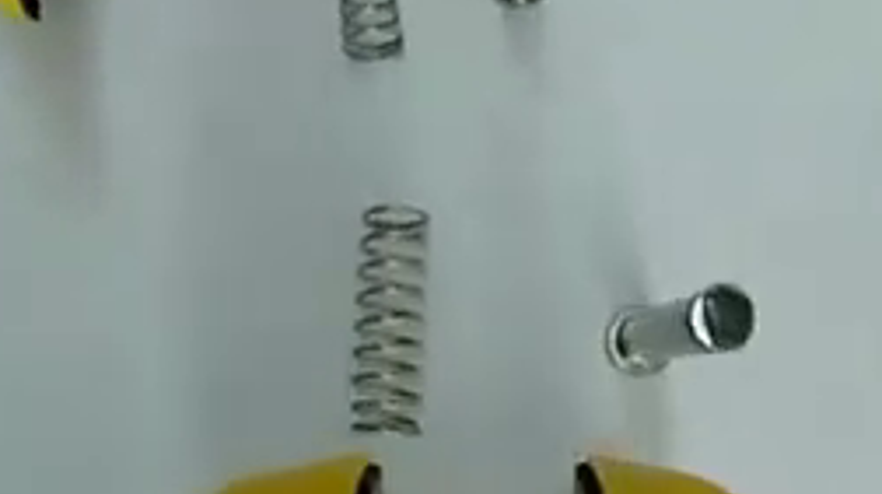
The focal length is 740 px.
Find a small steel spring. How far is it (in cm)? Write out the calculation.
Pixel: (397, 229)
Edge pixels: (384, 431), (395, 203)
Span in the image = sqrt((395 - 384)^2 + (431 - 203)^2) = 228 px
Physical span: about 5.4 cm
Distance from the camera = focal length * physical span / span in the image = 740 * 5.4 / 228 = 17.5 cm
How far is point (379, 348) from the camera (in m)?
0.167
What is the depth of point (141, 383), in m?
0.164
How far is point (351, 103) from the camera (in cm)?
18.8
